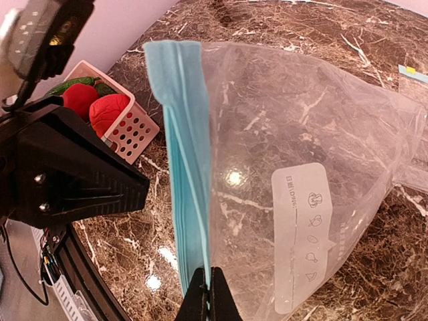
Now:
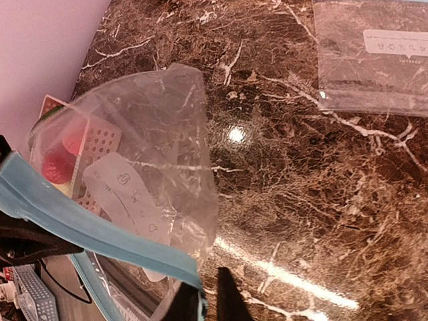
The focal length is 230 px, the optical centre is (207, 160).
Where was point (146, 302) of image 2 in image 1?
out of view
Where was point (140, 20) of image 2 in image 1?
[213, 26]
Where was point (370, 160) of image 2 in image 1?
[422, 240]
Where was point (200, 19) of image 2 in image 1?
[285, 48]
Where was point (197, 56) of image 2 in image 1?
[275, 84]
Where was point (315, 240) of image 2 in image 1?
[353, 310]
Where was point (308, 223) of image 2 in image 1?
[352, 292]
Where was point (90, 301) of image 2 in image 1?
[46, 303]
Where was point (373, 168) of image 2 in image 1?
[423, 248]
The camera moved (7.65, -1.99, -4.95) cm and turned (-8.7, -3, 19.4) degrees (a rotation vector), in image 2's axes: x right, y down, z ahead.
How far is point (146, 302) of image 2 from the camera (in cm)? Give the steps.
Same point in image 1: out of view, so can't triangulate
Depth ≈ 33.4 cm
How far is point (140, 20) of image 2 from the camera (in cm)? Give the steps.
Same point in image 1: (213, 26)
Lens distortion: too large to triangulate
Depth ≈ 42.1 cm
